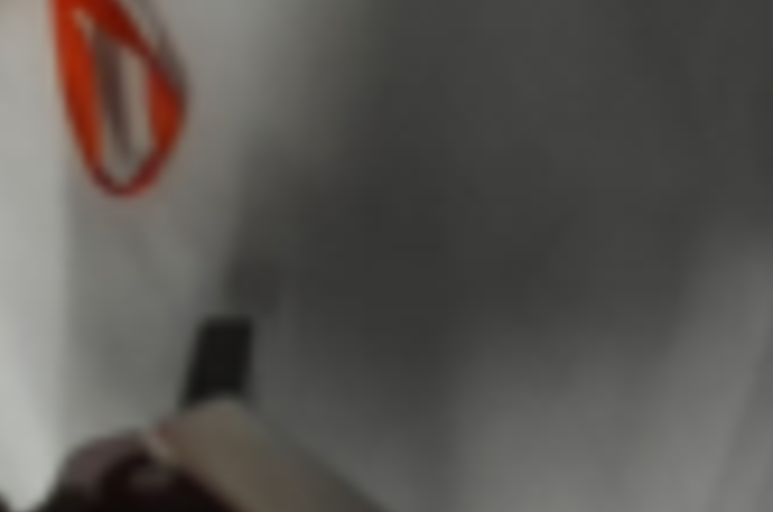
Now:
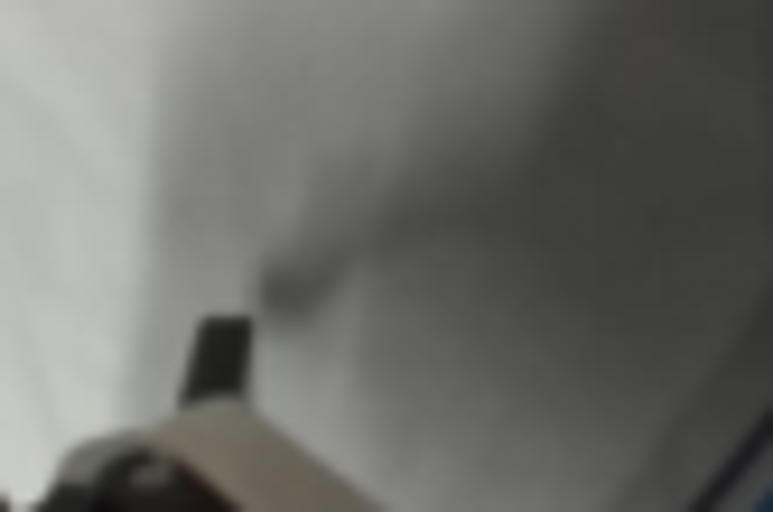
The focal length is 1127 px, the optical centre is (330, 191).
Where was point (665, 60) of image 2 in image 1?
out of view
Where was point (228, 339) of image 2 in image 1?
on the gripper
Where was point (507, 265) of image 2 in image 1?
out of view
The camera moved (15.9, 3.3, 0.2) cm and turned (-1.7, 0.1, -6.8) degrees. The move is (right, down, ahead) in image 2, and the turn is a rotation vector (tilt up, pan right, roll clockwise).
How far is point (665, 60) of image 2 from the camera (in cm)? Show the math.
Same point in image 1: out of view, so can't triangulate
Depth ≈ 15.2 cm
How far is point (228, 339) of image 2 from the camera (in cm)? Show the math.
Same point in image 1: it moves with the camera, so can't triangulate
Depth ≈ 13.8 cm
